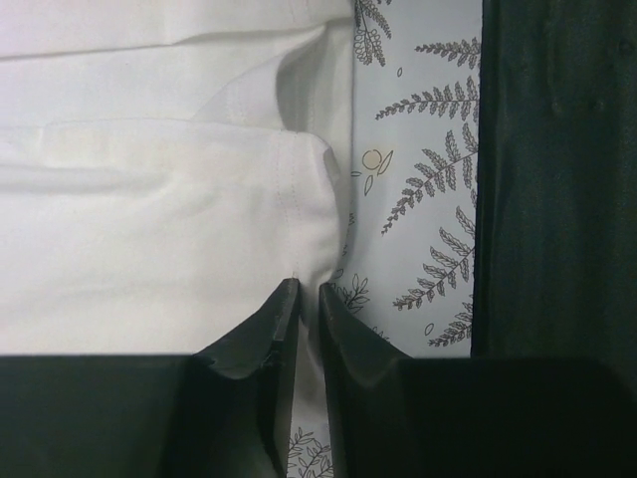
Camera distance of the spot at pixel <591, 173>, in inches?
Approx. 5.4 inches
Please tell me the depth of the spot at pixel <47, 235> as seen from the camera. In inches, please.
Approx. 6.7 inches
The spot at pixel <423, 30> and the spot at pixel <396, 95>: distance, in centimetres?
Approx. 2.5 centimetres
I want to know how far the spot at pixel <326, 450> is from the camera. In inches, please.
Approx. 6.2 inches
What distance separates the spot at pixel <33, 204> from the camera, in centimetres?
Approx. 16.9 centimetres
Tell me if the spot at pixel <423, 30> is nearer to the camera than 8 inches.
Yes
